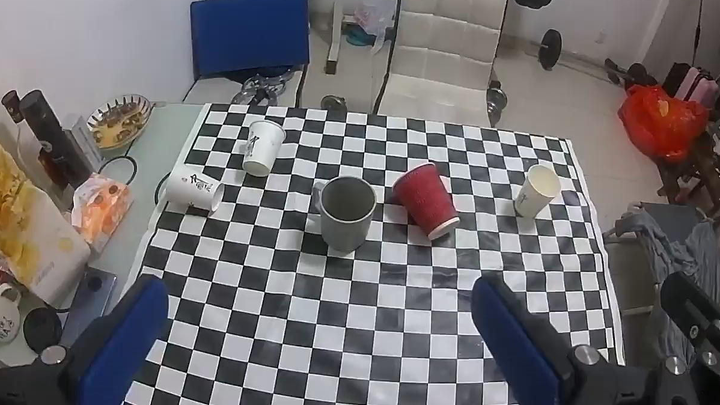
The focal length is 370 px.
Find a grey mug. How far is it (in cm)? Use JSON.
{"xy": [346, 201], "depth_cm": 58.3}
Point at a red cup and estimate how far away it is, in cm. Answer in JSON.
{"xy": [420, 190], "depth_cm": 58.6}
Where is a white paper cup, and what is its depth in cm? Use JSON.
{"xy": [540, 187], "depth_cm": 57.0}
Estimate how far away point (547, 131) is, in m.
1.821
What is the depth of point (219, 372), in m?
0.463
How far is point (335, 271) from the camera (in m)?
0.572
